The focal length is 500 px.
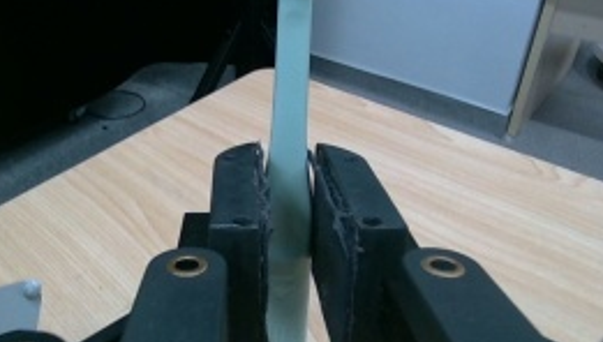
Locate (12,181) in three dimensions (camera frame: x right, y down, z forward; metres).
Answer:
(-0.842, 0.031, 1.379)

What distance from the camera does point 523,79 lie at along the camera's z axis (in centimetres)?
138.5

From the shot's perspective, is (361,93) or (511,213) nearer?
(511,213)

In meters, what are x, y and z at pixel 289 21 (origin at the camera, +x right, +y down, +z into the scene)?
(-0.003, -0.033, 0.109)

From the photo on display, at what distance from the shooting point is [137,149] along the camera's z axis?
410 millimetres

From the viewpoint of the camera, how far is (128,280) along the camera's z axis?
298mm

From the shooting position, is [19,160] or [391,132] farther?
[19,160]

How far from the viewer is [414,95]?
157.9 cm

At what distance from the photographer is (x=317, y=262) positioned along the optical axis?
9.8cm

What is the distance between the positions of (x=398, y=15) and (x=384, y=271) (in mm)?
1496

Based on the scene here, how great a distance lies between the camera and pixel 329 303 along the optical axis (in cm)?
8.9

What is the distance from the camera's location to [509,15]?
4.313 feet

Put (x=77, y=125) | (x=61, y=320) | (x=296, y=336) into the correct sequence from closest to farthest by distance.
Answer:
(x=296, y=336) → (x=61, y=320) → (x=77, y=125)

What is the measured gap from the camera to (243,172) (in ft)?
0.309

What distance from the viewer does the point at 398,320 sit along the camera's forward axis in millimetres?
75

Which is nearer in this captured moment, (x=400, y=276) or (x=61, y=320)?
(x=400, y=276)

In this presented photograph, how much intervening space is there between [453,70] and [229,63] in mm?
663

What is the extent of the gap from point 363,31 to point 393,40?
102 mm

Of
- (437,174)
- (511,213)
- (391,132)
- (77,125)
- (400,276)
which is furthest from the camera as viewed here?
(77,125)

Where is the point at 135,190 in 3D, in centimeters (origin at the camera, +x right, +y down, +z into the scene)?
(-12.5, 1.5, 36.6)

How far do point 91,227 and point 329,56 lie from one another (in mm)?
1440

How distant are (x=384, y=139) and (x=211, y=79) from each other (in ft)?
3.740

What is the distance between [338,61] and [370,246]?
1647mm
